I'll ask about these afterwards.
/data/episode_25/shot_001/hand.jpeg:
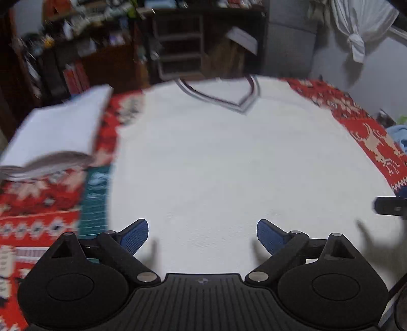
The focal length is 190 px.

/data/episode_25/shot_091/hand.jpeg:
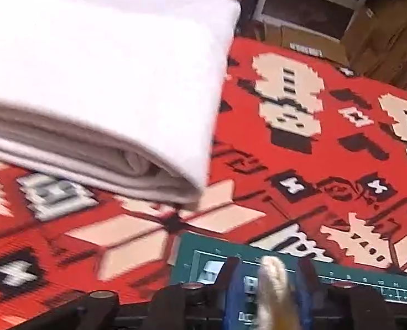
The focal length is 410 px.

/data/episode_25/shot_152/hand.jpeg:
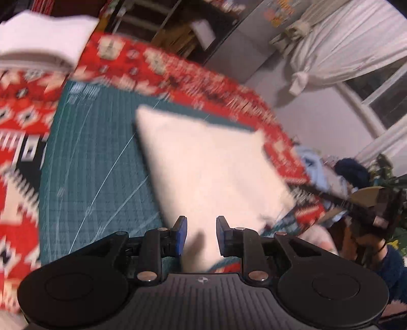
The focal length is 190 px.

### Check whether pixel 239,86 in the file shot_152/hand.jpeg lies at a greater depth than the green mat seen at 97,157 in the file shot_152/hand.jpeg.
Yep

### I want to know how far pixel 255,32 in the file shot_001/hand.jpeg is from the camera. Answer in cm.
120.2

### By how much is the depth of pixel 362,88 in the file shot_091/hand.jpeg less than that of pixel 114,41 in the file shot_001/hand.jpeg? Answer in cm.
80.3

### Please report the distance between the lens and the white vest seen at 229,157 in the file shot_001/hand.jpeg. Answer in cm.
25.9

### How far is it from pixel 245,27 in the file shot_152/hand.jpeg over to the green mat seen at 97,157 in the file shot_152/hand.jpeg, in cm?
171.8

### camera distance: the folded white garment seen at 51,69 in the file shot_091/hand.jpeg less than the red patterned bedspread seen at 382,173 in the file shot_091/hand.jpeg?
Yep

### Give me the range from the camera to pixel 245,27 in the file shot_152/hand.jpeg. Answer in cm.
123.4

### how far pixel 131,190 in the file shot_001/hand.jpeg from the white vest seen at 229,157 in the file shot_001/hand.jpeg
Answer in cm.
13.8

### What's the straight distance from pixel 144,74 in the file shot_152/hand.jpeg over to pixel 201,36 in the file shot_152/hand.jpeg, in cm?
141.5

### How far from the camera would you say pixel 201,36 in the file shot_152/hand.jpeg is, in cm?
132.5

